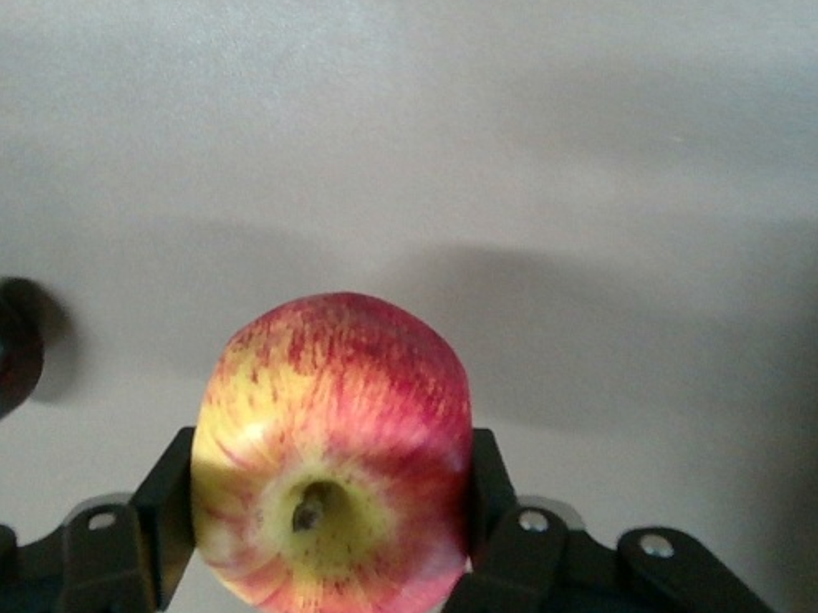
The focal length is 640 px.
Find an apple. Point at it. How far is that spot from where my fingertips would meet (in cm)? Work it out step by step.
Where the fingertips would meet: at (334, 480), depth ≈ 16.4 cm
Apple: at (333, 436), depth ≈ 12.5 cm
Forward = object depth - fingertip depth = 12.5 - 16.4 = -3.9 cm
Right of the fingertips ≈ 0.2 cm
Down from the fingertips ≈ -2.3 cm
Straight-line distance = √(forward² + right² + down²) = √((-3.9)² + 0.2² + (-2.3)²) = 4.5 cm
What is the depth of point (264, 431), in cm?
12.6
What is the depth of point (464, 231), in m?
0.243
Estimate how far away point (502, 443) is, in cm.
26.3
